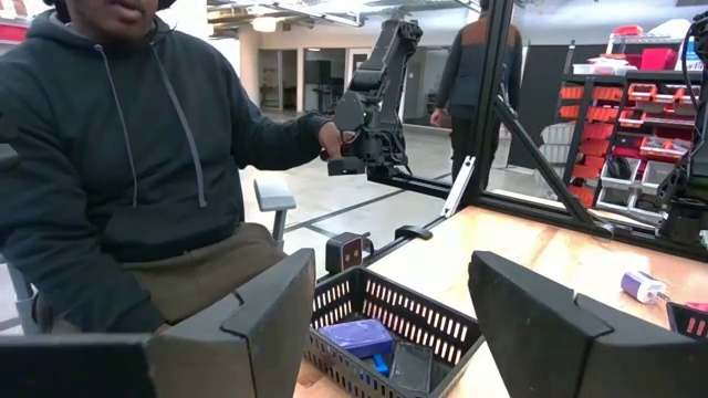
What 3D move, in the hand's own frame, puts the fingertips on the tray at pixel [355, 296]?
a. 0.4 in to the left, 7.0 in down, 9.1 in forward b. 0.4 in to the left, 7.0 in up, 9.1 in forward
a
